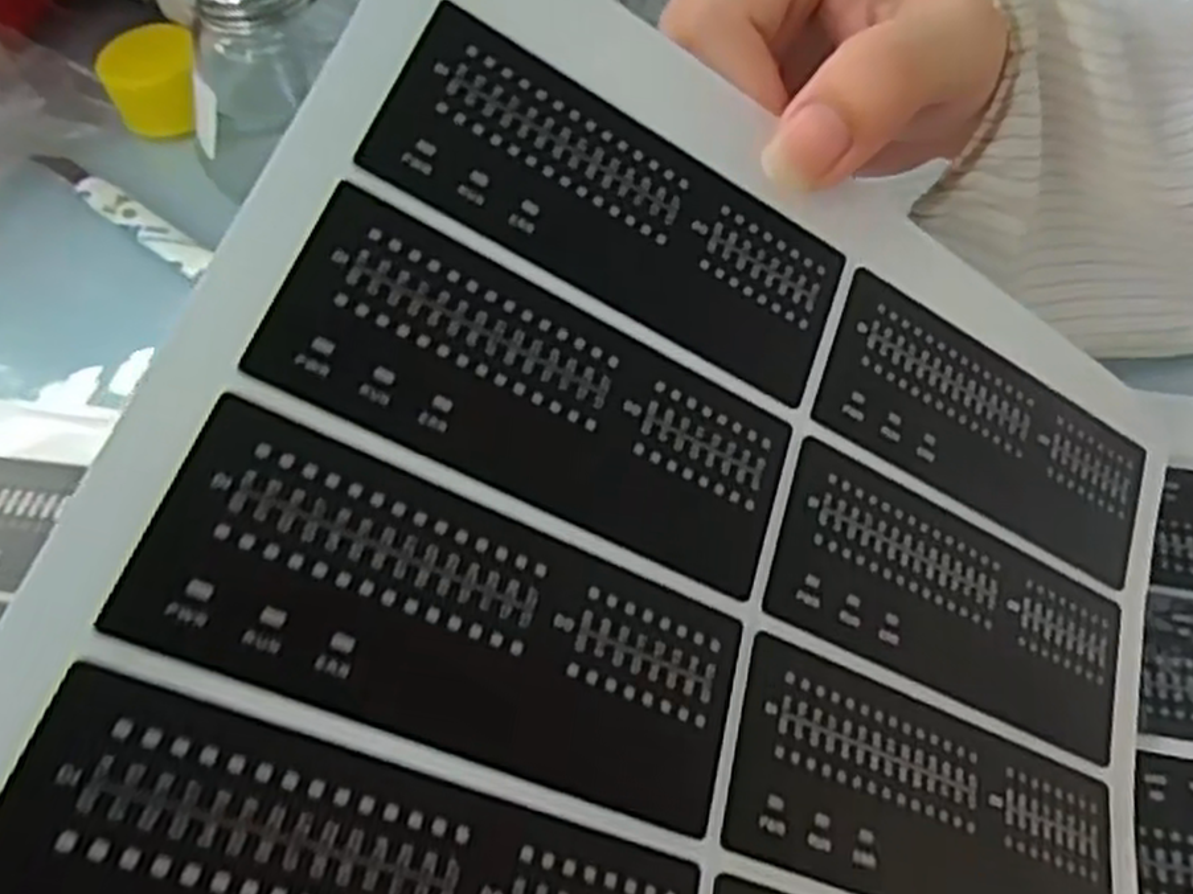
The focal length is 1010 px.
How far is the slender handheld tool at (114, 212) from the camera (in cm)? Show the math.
Edge pixels: (42, 157), (204, 271)
True span across the view ≈ 7.4 cm
Apparent span = √((204 − 42)² + (271 − 157)²) = 198 px
Depth = focal length × true span / apparent span = 1010 × 7.4 / 198 = 37.7 cm
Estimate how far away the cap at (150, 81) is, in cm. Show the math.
Edge pixels: (154, 23), (154, 140)
True span across the view ≈ 4.7 cm
Apparent span = 140 − 23 = 117 px
Depth = focal length × true span / apparent span = 1010 × 4.7 / 117 = 40.6 cm
